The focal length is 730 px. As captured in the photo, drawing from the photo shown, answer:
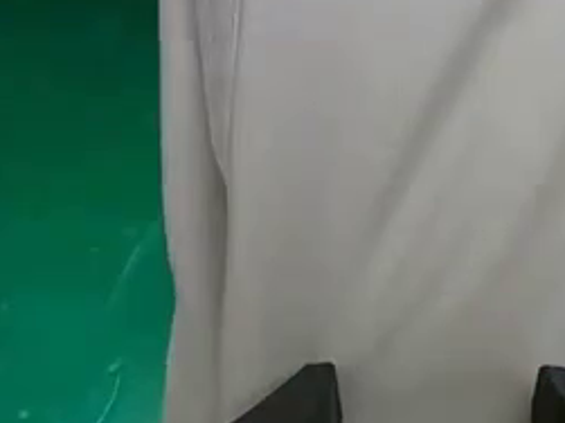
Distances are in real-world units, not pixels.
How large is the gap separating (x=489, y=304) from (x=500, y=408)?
1.7 cm

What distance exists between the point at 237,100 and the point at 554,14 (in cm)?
6.2

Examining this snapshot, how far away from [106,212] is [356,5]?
6.3cm

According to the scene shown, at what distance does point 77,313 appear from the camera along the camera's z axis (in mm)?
136

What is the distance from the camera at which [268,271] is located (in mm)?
124

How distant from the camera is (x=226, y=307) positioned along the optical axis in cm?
12.2

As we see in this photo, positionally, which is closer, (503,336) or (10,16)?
(503,336)

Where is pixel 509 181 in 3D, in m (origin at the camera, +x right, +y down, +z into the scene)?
(0.040, -0.005, 0.125)

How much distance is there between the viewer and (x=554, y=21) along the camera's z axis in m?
0.137

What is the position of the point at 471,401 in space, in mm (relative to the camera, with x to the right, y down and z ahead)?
(30, 31, 113)

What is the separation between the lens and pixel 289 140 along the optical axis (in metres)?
0.132

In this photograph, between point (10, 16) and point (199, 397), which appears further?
point (10, 16)

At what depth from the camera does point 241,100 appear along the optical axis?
0.447 ft

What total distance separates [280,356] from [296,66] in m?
0.054

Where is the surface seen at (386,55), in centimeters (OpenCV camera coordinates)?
(2.0, -2.9, 13.7)

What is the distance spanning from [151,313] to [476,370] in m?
0.059

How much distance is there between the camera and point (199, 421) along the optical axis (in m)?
0.119

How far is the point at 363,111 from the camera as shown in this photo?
13.3cm

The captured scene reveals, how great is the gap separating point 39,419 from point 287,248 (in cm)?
5.2

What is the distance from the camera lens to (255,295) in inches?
4.83
